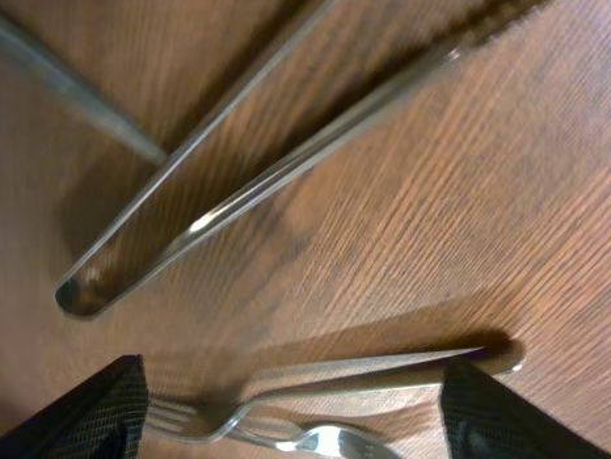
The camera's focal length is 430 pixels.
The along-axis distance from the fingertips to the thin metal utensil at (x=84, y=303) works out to 3.8 inches.
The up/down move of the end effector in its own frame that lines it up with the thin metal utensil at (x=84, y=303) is 1.9 inches down.
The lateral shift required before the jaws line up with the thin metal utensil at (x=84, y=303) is 3.9 inches left.
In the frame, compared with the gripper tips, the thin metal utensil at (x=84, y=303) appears higher.
